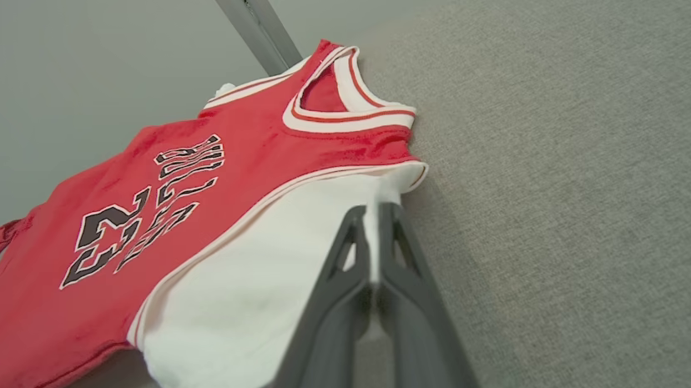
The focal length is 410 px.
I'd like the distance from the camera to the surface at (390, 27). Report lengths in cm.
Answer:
39.5 cm
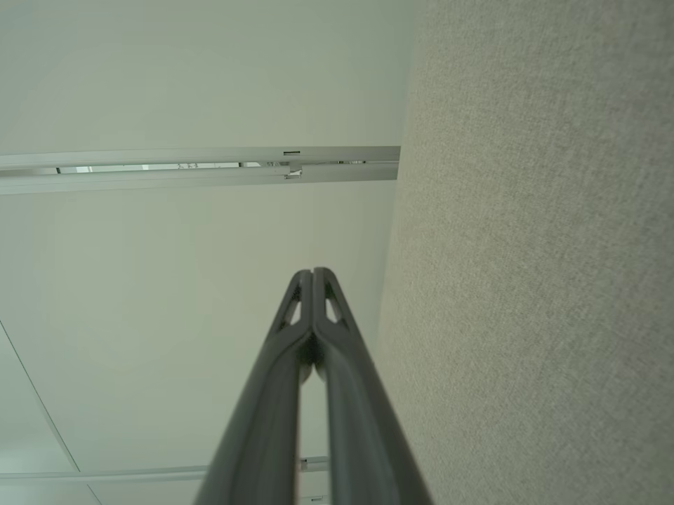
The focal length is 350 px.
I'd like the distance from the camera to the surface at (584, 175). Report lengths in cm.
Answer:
15.5 cm
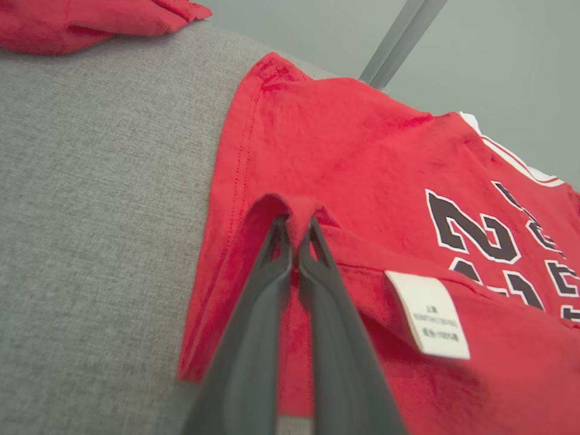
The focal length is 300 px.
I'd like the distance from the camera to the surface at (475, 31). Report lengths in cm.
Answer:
51.3 cm
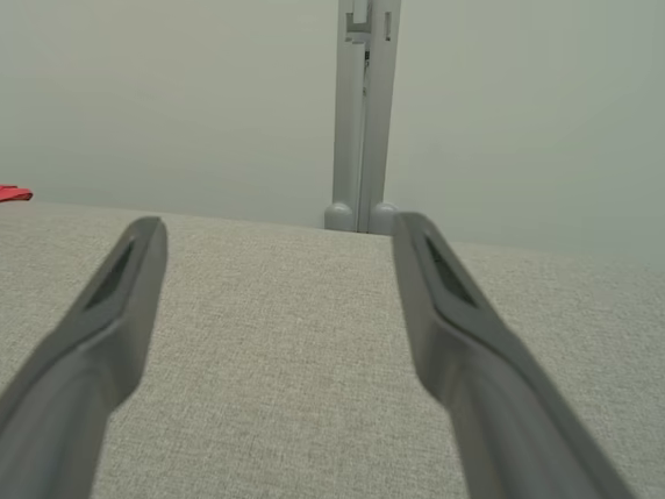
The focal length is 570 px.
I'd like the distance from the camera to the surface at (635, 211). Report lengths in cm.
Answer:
72.2 cm
